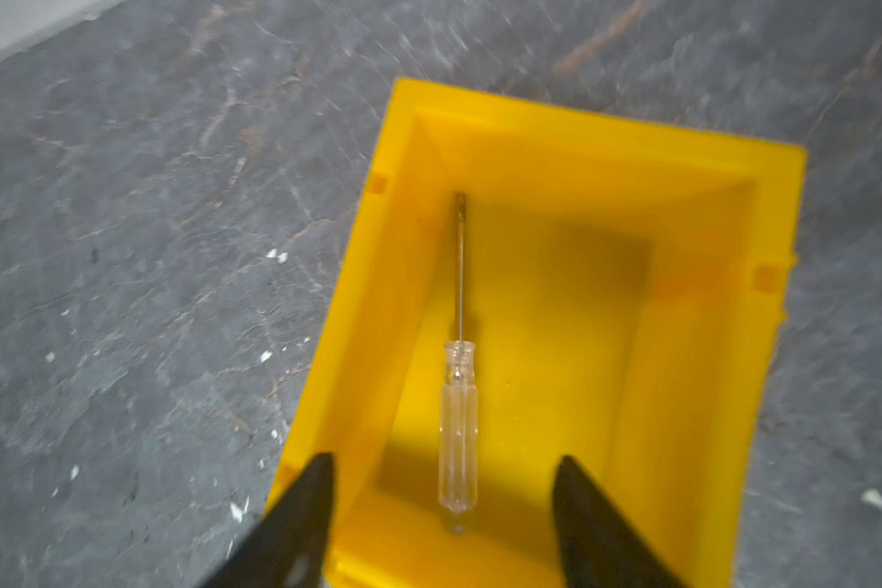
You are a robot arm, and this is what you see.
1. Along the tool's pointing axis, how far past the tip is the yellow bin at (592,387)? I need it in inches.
2.5
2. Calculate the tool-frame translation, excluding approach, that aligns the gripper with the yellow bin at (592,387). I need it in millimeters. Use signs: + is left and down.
[-60, 34]
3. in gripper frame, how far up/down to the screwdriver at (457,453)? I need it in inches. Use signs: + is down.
2.4
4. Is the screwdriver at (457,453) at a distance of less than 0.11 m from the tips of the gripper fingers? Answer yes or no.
Yes
